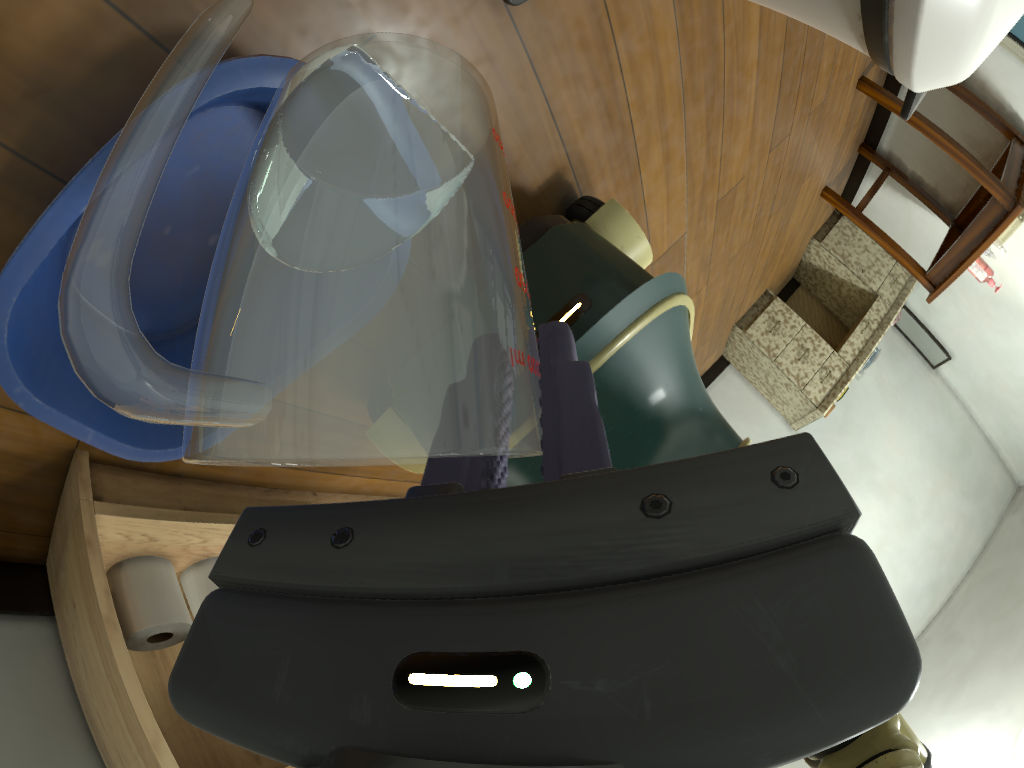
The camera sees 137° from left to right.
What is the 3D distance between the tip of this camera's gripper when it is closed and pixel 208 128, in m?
0.314

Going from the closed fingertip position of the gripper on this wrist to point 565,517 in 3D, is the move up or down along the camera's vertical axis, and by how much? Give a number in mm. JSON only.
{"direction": "down", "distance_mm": 31}

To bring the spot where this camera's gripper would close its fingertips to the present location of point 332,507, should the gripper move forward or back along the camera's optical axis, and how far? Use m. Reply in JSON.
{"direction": "back", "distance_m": 0.080}

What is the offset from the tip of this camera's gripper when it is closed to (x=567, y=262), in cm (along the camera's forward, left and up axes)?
(29.8, -5.5, 12.0)

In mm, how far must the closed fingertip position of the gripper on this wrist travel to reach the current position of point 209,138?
314

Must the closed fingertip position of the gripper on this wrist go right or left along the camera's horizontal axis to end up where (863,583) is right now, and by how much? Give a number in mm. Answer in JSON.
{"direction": "right", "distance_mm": 38}

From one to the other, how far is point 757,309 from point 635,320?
2.251 meters

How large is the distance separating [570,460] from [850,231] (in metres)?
3.017

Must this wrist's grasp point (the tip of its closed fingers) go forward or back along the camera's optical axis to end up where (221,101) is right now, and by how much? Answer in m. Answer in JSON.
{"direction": "forward", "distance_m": 0.065}

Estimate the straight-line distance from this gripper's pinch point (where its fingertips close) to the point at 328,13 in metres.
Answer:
0.322

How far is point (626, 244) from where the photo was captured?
522mm

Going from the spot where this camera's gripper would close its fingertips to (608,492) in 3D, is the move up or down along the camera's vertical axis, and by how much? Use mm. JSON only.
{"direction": "down", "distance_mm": 28}

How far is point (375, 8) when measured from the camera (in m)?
0.241

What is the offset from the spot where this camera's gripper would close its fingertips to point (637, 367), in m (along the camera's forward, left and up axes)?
(0.255, -0.118, 0.005)

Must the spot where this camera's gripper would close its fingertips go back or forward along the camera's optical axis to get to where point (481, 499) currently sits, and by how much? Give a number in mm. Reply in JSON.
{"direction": "back", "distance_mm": 86}

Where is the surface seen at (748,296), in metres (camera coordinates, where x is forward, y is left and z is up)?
(1.929, -1.208, 0.447)

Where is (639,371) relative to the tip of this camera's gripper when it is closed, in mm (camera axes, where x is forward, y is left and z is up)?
(260, -122, 1)

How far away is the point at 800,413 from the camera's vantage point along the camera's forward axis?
2.133 metres

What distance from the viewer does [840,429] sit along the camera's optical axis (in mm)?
2252

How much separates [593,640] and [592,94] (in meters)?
0.575
